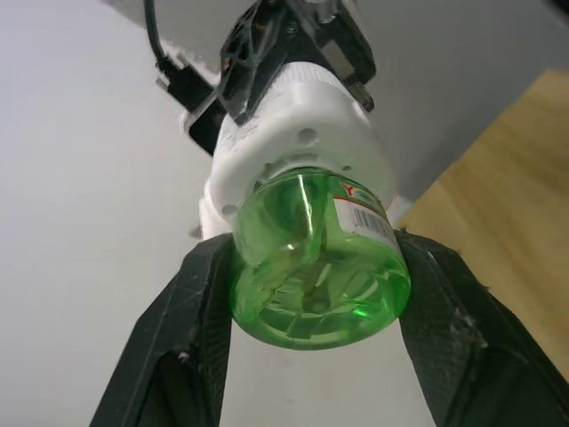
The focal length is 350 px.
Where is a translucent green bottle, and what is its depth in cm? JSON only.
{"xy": [323, 282], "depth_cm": 7.9}
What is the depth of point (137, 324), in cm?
6.5
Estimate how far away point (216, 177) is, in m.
0.105
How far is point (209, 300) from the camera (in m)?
0.068
